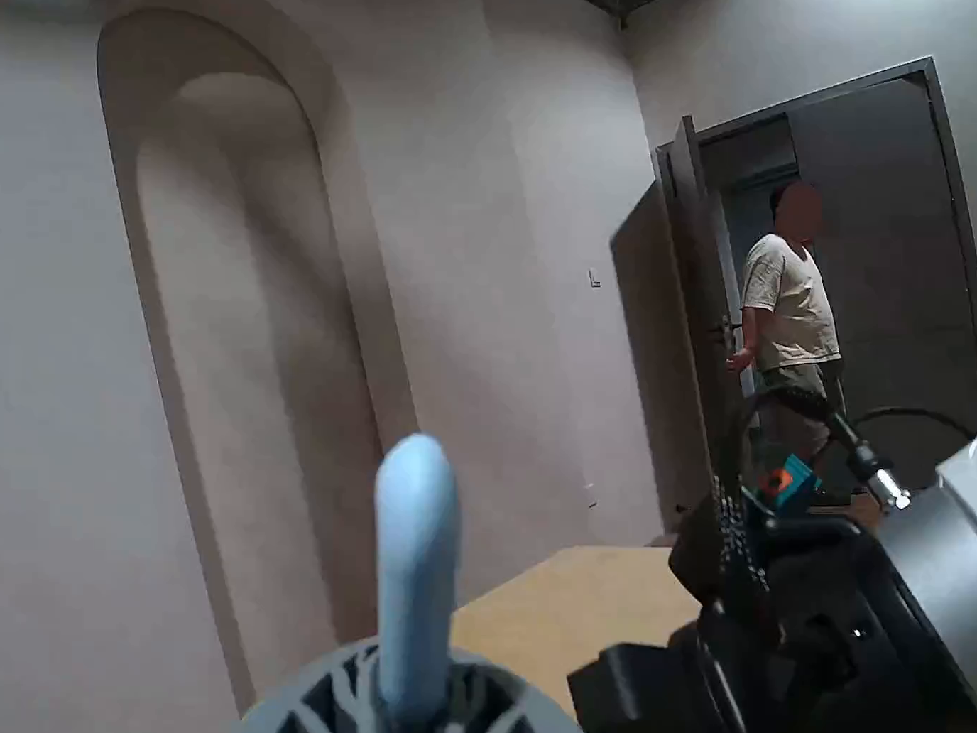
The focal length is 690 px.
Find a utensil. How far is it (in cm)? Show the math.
Position in the image: (418, 563)
Edge pixels: (377, 590), (455, 588)
Size in pixels = √((455 - 377)² + (590 - 588)²) = 78 px
Real size ≈ 1.0 cm
Depth = focal length × real size / size in pixels = 690 × 1.0 / 78 = 8.8 cm
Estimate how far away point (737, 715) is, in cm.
17.6
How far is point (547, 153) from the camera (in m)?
3.25
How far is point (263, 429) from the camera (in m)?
1.93
